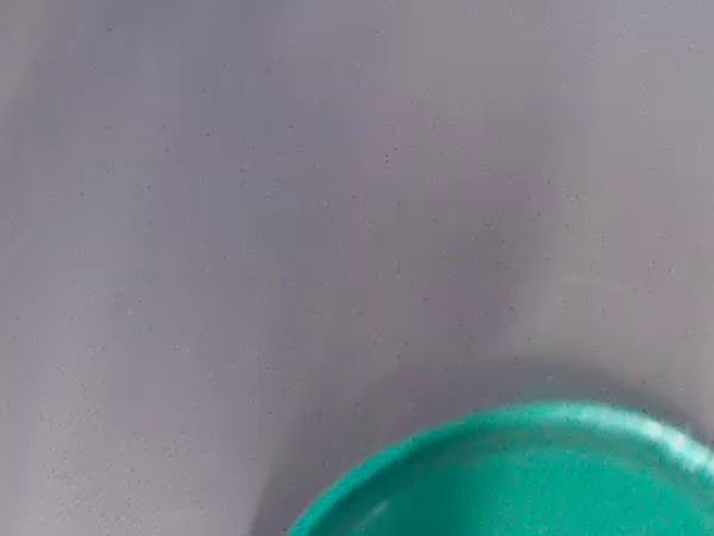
(1) What distance separates pixel column 272, row 279 from the camera? A rough figure will do. Don't use digits.
Solution: ten centimetres
(2) How far is pixel column 224, row 530 to pixel column 691, row 141? A rough figure will do. Don't use digits.
Solution: nine centimetres
(3) Camera distance of pixel column 572, row 482? A rough figure will do. Don't use digits.
Solution: nine centimetres
(4) So is pixel column 224, row 530 further from the camera than 5 centimetres, would you say? Answer yes or no.
Solution: yes
